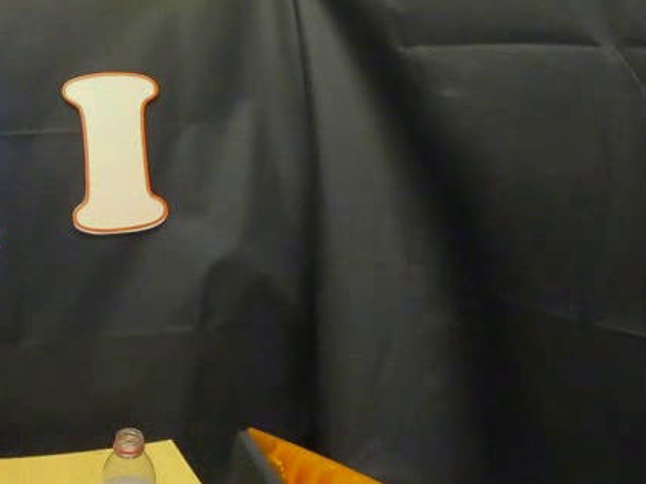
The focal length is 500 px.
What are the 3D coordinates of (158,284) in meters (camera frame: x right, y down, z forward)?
(-0.268, 0.081, 0.763)

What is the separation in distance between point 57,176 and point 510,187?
0.659 metres

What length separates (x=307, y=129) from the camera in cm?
83.7

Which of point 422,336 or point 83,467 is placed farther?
point 422,336

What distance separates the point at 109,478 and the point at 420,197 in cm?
58.2

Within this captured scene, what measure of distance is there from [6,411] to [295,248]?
585 mm

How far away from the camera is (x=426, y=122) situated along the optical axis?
697mm

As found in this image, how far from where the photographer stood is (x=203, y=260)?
81.3cm

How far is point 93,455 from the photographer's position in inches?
23.99

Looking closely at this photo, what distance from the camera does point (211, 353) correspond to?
33.16 inches

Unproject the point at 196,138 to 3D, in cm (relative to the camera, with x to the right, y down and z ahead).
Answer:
(-20.7, -19.9, 78.8)

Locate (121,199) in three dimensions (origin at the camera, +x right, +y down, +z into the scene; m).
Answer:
(-0.311, -0.077, 0.709)

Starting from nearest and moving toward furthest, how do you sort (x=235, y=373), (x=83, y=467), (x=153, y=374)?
(x=83, y=467) → (x=153, y=374) → (x=235, y=373)

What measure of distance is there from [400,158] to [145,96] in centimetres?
42.0

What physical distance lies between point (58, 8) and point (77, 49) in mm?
90

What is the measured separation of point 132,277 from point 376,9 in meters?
0.635

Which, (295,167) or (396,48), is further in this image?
(295,167)

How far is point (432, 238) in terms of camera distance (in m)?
0.727

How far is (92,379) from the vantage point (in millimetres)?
701

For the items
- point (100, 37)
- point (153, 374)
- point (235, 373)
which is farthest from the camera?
point (235, 373)

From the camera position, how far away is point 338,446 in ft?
2.474

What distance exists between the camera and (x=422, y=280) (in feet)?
2.406

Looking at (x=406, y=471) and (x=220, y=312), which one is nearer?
(x=406, y=471)
